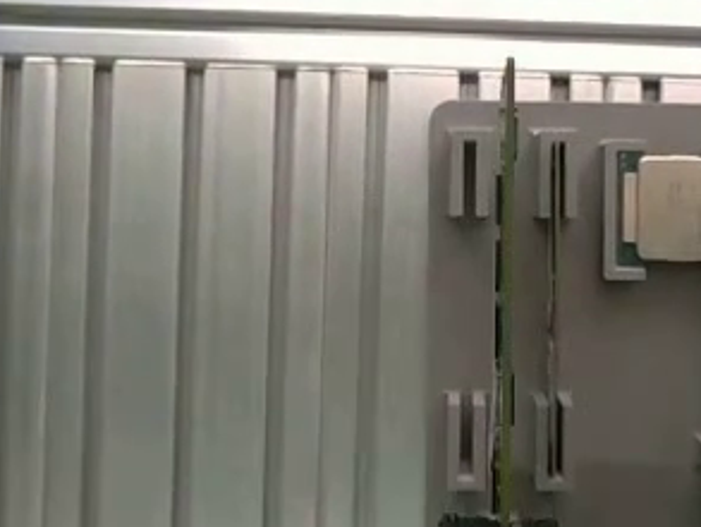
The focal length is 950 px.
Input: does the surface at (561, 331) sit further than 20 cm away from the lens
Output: Yes.
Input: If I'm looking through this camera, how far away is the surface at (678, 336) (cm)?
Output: Approximately 39.3 cm.
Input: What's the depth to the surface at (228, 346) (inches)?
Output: Approximately 16.5 in.
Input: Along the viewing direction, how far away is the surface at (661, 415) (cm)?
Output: Approximately 39.6 cm.
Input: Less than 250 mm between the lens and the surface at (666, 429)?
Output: No.
